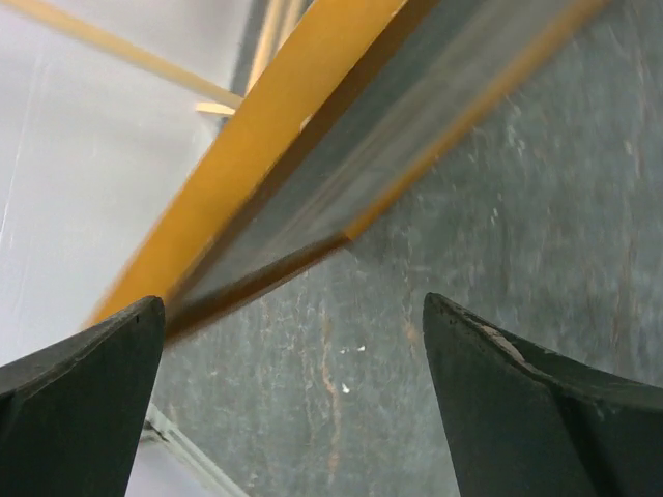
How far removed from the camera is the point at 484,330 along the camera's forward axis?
0.365 feet

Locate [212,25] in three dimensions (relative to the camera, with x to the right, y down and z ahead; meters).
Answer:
(-0.170, -0.319, 0.627)

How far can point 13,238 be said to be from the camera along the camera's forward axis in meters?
0.50

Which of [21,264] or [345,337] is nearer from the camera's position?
[345,337]

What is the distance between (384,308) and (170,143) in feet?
1.27

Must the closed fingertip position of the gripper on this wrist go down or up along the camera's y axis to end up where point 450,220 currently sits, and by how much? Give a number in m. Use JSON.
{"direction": "up", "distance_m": 0.045}

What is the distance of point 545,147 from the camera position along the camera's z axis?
15.03 inches

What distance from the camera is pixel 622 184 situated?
34.8 centimetres

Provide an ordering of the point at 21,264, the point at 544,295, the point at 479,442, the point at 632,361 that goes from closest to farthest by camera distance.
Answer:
the point at 479,442 < the point at 632,361 < the point at 544,295 < the point at 21,264

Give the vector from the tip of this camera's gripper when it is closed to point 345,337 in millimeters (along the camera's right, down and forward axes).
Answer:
(27, 74, 327)

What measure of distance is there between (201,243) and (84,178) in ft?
1.55

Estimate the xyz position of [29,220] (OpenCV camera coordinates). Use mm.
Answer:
(-362, -34, 507)

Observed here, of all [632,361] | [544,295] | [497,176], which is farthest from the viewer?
[497,176]

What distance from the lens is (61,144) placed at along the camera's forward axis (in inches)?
20.24

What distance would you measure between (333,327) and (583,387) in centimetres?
41.5

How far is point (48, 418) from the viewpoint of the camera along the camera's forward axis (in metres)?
0.07

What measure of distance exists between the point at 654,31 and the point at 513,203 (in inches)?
6.06

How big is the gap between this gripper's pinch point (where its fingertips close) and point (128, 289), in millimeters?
71

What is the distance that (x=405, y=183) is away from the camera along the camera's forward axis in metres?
0.45

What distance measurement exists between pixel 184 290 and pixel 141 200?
487 mm

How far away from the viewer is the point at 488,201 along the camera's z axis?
40.4 cm

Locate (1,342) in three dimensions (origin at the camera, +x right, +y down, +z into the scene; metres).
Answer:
(-0.405, 0.115, 0.515)

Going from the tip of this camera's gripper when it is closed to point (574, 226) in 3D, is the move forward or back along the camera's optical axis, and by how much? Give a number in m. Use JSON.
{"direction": "forward", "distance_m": 0.215}

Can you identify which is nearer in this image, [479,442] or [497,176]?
[479,442]

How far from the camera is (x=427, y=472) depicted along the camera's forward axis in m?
0.41

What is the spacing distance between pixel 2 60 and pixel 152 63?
0.583 ft
